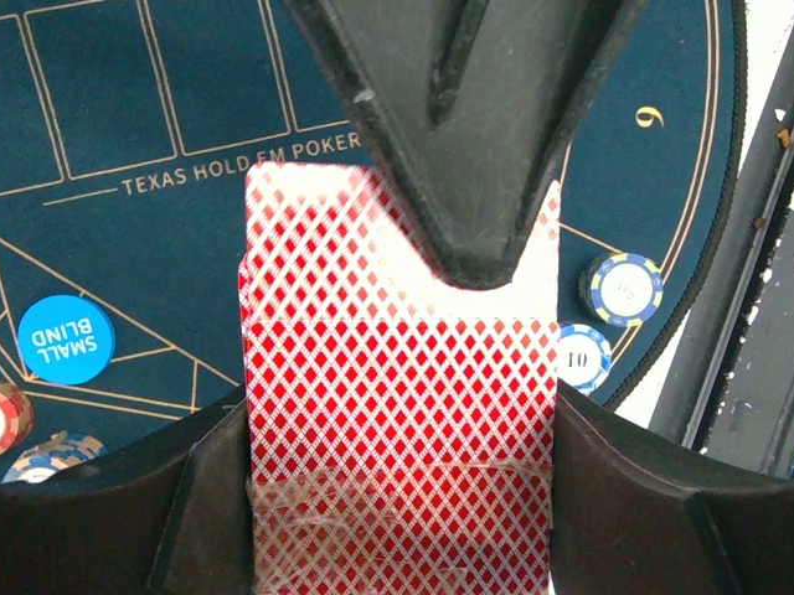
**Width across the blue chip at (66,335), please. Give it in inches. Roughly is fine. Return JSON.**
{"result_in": 2}

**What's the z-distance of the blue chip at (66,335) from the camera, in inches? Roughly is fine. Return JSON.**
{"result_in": 11}

